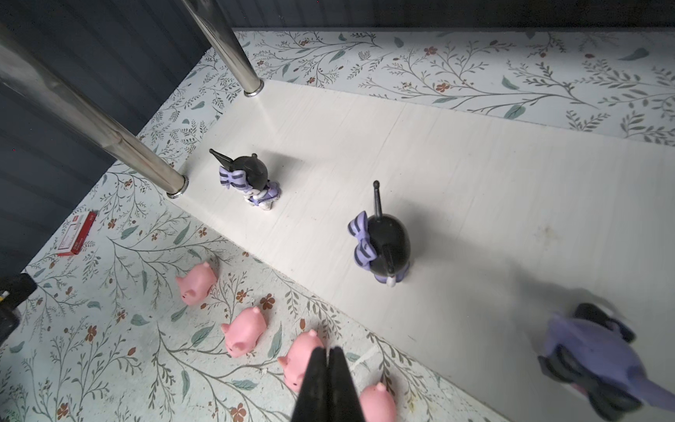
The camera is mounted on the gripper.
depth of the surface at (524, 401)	147 mm
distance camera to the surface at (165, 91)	614 mm
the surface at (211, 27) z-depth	284 mm
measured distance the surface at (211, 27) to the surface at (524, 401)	400 mm
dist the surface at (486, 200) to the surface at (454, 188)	24 mm
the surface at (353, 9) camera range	480 mm
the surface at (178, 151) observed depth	453 mm
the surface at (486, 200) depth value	201 mm
